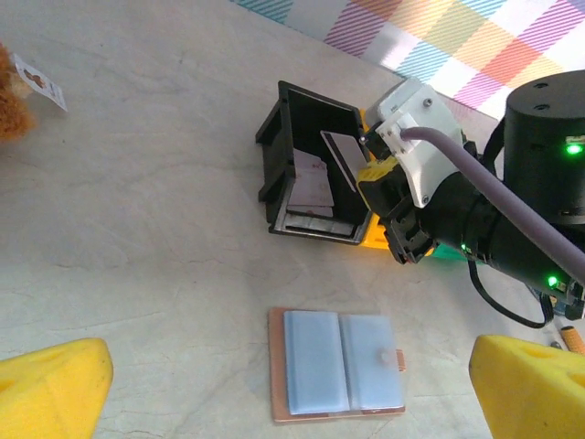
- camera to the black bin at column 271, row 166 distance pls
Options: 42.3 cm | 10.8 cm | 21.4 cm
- 42.3 cm
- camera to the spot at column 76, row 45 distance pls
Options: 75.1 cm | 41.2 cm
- 41.2 cm
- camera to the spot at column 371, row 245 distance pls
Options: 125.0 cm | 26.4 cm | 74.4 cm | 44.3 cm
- 44.3 cm
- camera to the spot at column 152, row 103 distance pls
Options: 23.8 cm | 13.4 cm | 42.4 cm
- 42.4 cm
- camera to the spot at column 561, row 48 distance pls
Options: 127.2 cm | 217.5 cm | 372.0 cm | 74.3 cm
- 74.3 cm
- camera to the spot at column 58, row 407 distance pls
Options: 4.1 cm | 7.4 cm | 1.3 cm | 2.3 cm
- 7.4 cm
